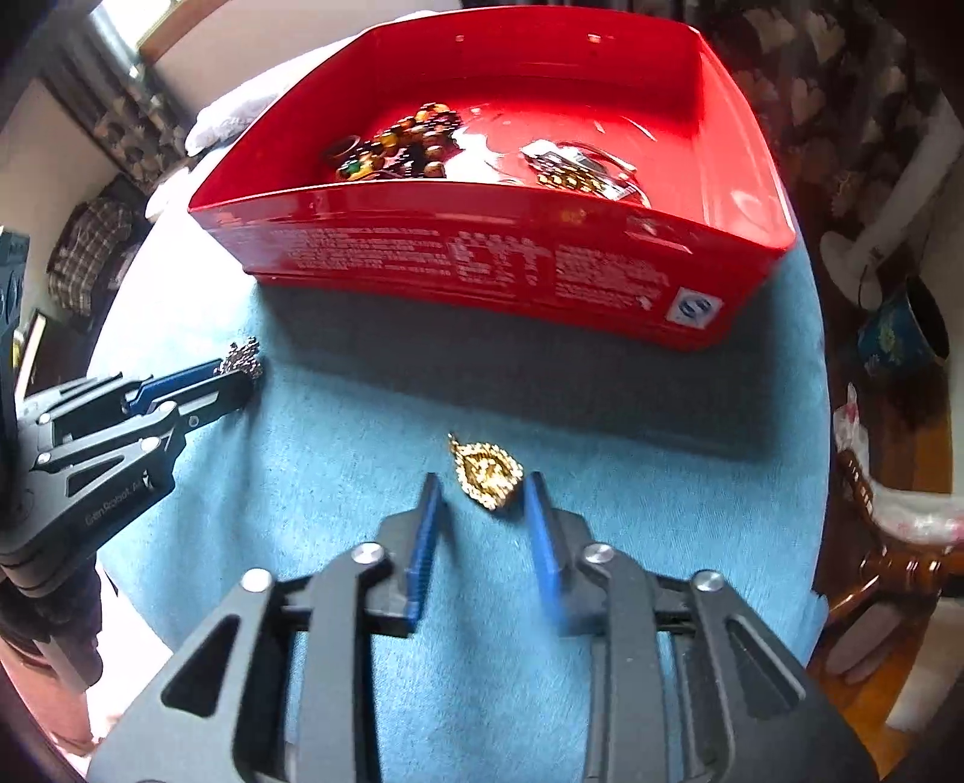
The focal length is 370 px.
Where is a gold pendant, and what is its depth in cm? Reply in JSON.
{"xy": [487, 471], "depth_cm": 12.6}
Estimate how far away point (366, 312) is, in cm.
15.9
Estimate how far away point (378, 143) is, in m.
0.161
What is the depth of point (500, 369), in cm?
14.1
